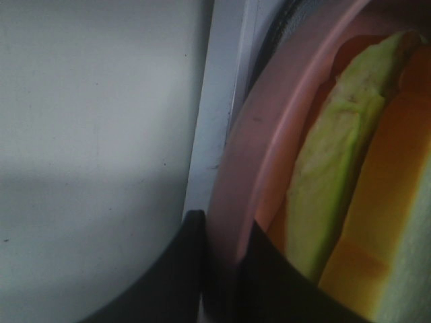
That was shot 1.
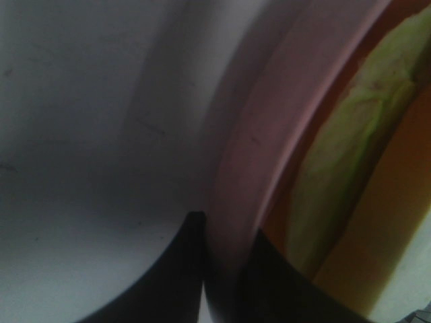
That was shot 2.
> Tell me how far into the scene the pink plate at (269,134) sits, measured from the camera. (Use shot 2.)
The camera is 0.074 m from the pink plate at (269,134).
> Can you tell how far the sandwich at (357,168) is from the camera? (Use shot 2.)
I'd say 0.108 m.
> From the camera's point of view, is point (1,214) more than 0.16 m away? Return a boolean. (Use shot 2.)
false
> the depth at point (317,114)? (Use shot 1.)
Approximately 0.134 m.
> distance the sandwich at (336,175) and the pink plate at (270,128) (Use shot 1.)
0.062 m or so.
